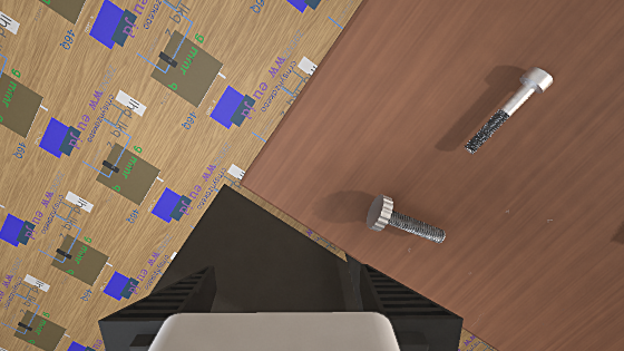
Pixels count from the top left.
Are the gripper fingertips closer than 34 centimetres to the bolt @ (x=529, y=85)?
Yes

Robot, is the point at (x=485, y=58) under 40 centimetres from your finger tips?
Yes

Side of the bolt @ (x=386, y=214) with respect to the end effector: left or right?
Right

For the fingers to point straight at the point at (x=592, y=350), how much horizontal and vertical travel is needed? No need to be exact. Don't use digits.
Twenty-four centimetres to the right, then thirteen centimetres down

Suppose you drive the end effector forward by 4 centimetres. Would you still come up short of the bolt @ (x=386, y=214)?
Yes

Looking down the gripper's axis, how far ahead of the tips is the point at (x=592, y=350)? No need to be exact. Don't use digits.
Nine centimetres

